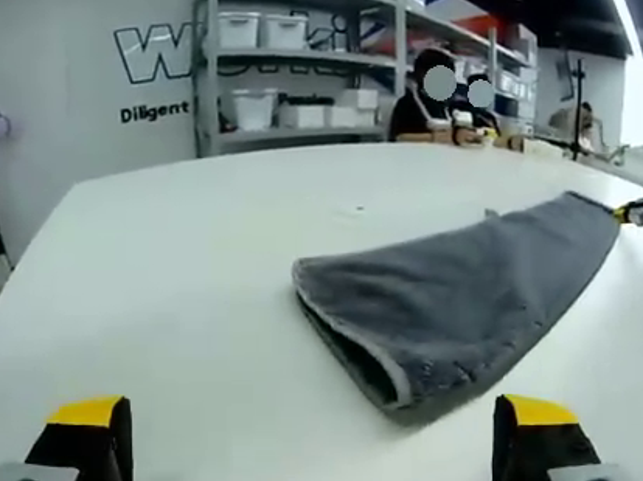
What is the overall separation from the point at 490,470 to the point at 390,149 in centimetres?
99.7

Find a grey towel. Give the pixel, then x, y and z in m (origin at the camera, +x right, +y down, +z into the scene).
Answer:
[458, 297], at (0.110, 0.044, 0.244)

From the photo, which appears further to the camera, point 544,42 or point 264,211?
point 544,42

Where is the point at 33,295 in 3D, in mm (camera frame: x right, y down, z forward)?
(-303, 53, 244)

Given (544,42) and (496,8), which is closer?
(496,8)

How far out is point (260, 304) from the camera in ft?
0.84

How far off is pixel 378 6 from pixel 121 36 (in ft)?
6.84

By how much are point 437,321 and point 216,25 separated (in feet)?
6.67

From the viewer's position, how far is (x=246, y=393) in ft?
0.57

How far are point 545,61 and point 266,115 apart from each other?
217.41 inches

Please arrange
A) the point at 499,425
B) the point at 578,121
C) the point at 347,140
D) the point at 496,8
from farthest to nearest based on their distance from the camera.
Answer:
the point at 496,8 > the point at 347,140 > the point at 578,121 > the point at 499,425

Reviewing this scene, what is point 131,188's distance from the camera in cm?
61.3

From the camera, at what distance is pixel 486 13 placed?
356.7 centimetres

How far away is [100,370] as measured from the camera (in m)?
0.18

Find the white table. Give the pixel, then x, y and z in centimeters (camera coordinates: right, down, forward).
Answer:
(196, 352), at (-8.5, 7.6, 20.2)

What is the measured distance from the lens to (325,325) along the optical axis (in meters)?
0.23

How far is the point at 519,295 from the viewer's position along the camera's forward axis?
24.8cm

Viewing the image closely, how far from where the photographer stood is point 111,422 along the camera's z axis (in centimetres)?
7.3

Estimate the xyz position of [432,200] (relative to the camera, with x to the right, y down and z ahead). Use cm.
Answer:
(18.5, -6.7, 52.6)
